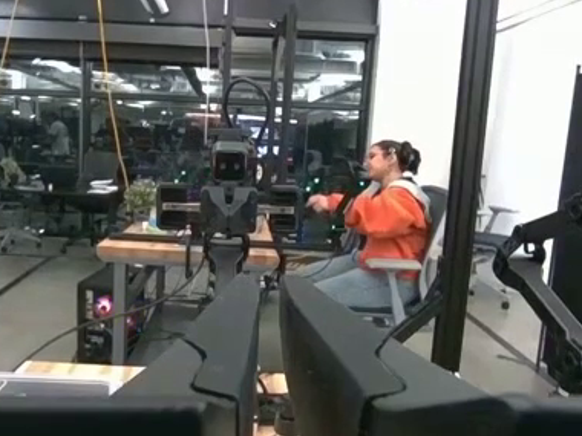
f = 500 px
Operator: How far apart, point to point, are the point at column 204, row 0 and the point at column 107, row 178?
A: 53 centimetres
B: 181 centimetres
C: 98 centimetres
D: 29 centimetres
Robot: B: 181 centimetres
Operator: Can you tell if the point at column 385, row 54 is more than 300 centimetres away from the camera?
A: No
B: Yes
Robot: B: Yes
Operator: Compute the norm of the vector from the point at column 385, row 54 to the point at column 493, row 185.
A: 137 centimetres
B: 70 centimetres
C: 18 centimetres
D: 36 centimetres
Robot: A: 137 centimetres
